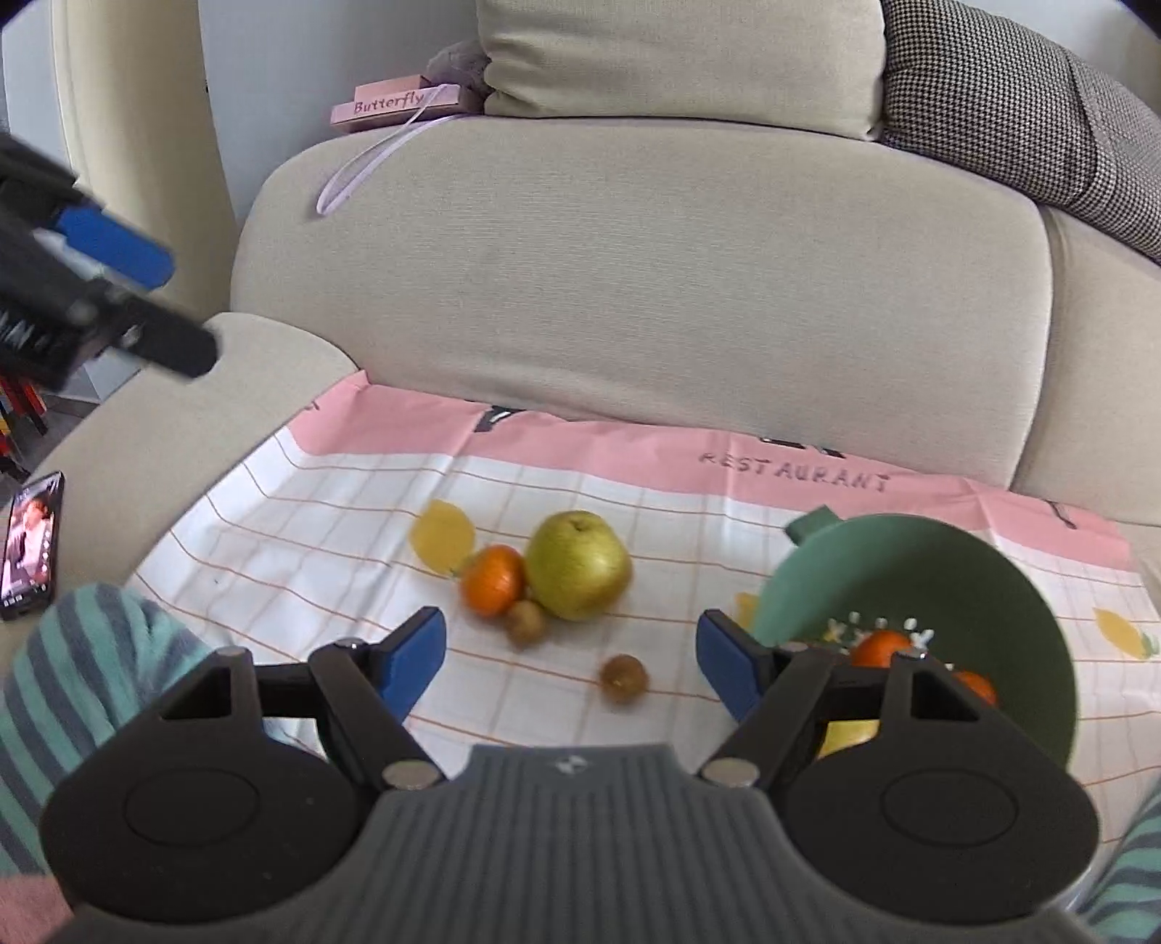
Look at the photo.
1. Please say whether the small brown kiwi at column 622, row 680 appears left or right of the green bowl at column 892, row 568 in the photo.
Left
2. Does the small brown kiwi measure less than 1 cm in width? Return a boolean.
False
